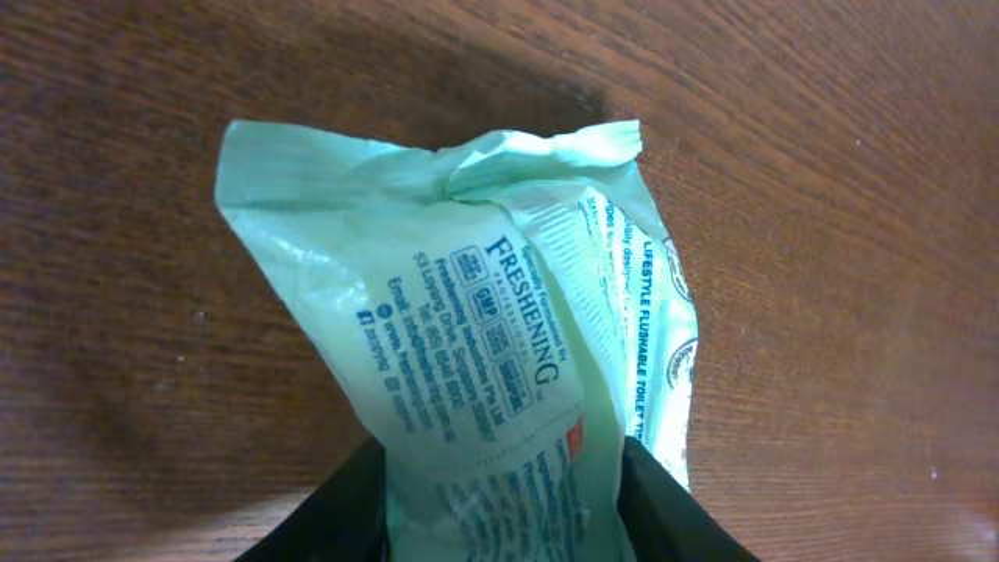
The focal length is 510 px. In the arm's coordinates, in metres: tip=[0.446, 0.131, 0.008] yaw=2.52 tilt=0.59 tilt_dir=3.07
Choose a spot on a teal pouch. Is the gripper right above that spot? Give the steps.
Teal pouch: pixel (470, 264)
Spot straight below the gripper: (493, 465)
Error right in the image ≈ -0.010 m
Error up in the image ≈ 0.040 m
Image right, in the arm's axes = (cos(yaw), sin(yaw)) = (cos(2.52), sin(2.52)) = (-0.813, 0.582)
Image up, in the arm's axes = (-sin(yaw), cos(yaw)) = (-0.582, -0.813)
Move = error right · image right + error up · image up = -0.010 · (-0.813, 0.582) + 0.040 · (-0.582, -0.813) = (-0.015, -0.038) m
Goal = tip + move = (0.446, 0.131) + (-0.015, -0.038) = (0.431, 0.093) m
Distance to move = √((-0.015)² + (-0.038)²) = 0.041 m
Lined up (within 0.02 m)? 0.041 ≥ 0.02, so no
